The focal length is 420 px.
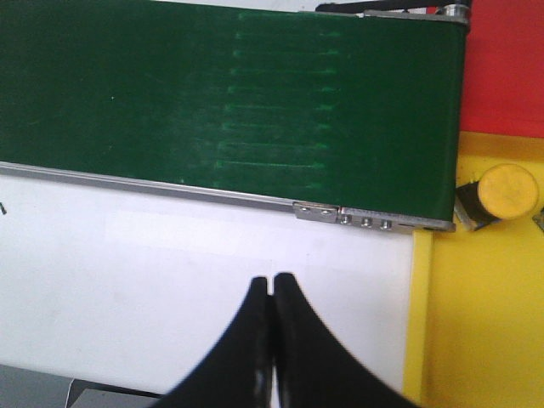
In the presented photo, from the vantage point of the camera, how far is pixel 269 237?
0.37 meters

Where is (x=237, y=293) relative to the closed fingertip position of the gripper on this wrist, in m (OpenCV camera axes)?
(-0.031, 0.054, 0.246)

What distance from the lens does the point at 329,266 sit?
359mm

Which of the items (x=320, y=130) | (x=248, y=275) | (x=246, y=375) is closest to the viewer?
(x=246, y=375)

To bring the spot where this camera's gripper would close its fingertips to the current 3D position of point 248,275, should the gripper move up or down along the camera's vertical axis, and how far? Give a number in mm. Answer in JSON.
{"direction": "down", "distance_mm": 39}

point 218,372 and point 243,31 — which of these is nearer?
point 218,372

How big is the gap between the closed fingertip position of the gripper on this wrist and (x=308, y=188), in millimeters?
190

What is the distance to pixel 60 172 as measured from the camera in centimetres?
32.3

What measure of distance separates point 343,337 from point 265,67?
22.7cm

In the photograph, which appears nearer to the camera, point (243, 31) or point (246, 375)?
point (246, 375)

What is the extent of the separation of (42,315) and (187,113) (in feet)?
0.74

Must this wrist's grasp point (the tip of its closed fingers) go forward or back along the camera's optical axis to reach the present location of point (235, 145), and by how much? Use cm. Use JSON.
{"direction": "forward", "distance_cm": 19.6}

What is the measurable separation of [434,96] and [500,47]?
12.7 centimetres

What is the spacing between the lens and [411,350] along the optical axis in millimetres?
315

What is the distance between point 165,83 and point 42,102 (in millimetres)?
100

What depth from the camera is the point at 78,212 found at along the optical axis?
388mm

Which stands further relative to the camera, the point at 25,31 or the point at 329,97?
the point at 25,31

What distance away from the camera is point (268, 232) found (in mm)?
370

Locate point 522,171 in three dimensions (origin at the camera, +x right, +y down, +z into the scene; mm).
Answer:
(169, -15, 282)

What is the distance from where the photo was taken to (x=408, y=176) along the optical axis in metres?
0.30

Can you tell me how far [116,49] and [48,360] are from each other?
0.27 meters

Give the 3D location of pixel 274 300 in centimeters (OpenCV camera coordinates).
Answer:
(0.1, 2.5, 9.8)

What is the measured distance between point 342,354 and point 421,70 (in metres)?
0.28

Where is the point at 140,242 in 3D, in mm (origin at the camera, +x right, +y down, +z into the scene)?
(-116, 44, 378)

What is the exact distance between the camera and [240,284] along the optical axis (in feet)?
1.19

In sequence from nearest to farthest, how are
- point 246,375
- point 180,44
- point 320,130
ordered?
point 246,375 < point 320,130 < point 180,44

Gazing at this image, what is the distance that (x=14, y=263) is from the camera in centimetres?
38.5
